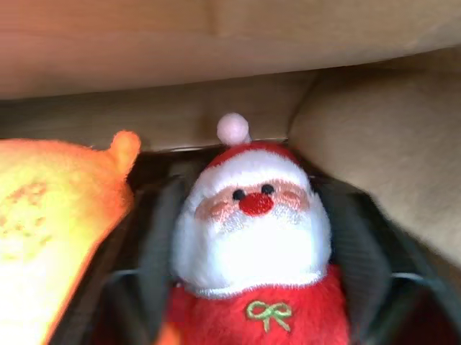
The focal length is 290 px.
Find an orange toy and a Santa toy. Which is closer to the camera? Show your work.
Orange toy: at (69, 187), depth ≈ 11.1 cm
Santa toy: at (258, 284), depth ≈ 7.8 cm
Comparison: 7.8 < 11.1
Closer: Santa toy
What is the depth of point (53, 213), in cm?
10.3
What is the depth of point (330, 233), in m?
0.09
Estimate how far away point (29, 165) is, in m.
0.11
